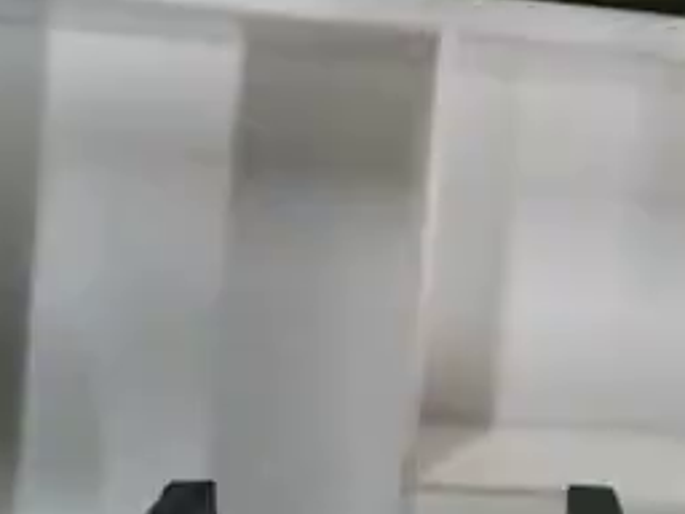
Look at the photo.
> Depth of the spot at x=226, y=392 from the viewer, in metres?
The spot at x=226, y=392 sits 0.185 m from the camera.
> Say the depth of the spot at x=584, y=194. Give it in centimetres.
The depth of the spot at x=584, y=194 is 17.8 cm.
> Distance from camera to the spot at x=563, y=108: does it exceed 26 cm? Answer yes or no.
no
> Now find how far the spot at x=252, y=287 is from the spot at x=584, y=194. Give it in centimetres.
The Euclidean distance from the spot at x=584, y=194 to the spot at x=252, y=287 measures 6.0 cm.
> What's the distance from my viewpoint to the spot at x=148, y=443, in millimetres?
The distance between the lens and the spot at x=148, y=443 is 185 mm.
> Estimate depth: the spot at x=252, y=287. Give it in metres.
From where the picture was taken, the spot at x=252, y=287 is about 0.183 m away.
